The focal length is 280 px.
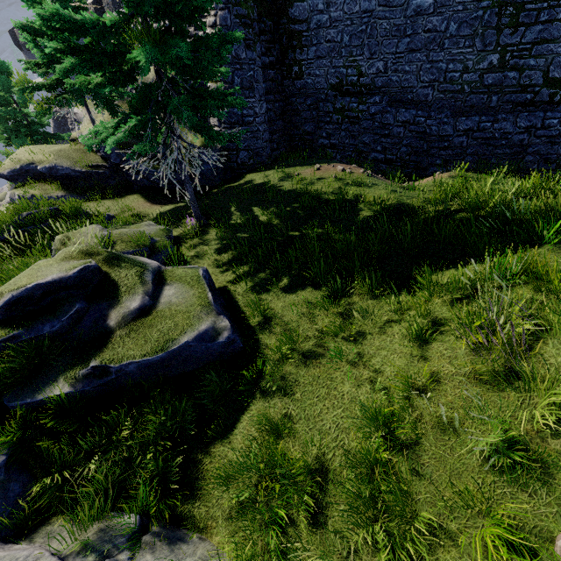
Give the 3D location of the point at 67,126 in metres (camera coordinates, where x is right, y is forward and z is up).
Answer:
(-29.77, 39.28, 21.54)

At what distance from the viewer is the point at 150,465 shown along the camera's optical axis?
5.09m

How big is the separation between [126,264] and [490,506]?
27.4 feet

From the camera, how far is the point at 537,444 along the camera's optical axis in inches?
142

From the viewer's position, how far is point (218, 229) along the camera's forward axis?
11.6 meters

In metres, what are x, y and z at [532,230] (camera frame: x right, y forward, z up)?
(5.56, 6.19, 1.11)

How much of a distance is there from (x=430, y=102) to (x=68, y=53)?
15.3 m

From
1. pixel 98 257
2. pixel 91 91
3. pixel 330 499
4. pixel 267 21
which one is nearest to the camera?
pixel 330 499

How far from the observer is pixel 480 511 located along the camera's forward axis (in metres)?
3.48

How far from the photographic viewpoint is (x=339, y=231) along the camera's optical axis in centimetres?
966

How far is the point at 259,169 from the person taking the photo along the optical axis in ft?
52.4

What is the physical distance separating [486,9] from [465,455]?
16710 mm

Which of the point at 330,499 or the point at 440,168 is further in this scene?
the point at 440,168

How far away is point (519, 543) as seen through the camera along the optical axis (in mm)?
3111

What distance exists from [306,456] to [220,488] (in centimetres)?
185

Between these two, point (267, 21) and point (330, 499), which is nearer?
point (330, 499)

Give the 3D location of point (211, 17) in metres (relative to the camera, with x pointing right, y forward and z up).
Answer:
(-3.37, 13.73, 12.85)

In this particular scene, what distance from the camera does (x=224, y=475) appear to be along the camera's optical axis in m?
5.41

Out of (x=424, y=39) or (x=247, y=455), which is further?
(x=424, y=39)

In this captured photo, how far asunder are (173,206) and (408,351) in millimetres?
13727

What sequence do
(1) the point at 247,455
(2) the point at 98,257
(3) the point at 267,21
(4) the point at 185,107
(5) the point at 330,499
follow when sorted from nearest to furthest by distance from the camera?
(5) the point at 330,499 → (1) the point at 247,455 → (2) the point at 98,257 → (4) the point at 185,107 → (3) the point at 267,21

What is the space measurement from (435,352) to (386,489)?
239 cm

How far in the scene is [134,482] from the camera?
17.6 feet
